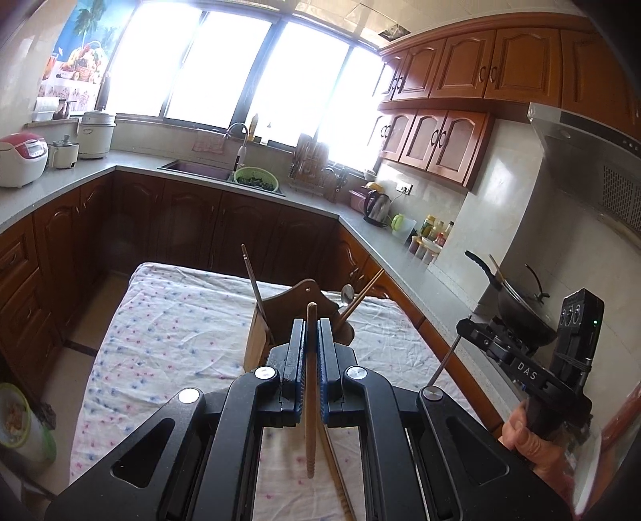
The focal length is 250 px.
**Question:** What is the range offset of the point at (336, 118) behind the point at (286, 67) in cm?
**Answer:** ~31cm.

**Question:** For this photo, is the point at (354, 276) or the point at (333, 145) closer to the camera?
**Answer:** The point at (354, 276).

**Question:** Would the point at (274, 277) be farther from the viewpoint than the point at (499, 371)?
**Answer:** Yep.

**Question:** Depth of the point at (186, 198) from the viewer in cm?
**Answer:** ~124cm.

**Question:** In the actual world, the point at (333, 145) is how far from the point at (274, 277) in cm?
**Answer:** ~125cm.

